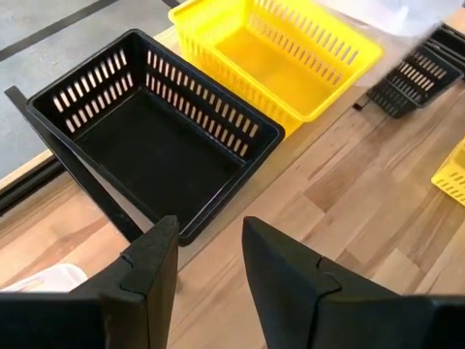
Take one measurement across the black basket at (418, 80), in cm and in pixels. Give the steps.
True span ≈ 12.4 cm
Edge pixels: (385, 111), (442, 59)
Span in pixels = √((442 − 385)² + (111 − 59)²) = 77 px
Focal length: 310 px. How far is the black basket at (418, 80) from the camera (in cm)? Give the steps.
Depth = focal length × true span ÷ span in pixels = 310 × 12.4 ÷ 77 = 49.9 cm
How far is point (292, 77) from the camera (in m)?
0.34
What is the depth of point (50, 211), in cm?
40.1
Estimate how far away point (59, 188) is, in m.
0.41
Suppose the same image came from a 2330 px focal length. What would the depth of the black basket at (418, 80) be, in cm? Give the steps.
Depth = focal length × true span ÷ span in pixels = 2330 × 12.4 ÷ 77 = 375.2 cm
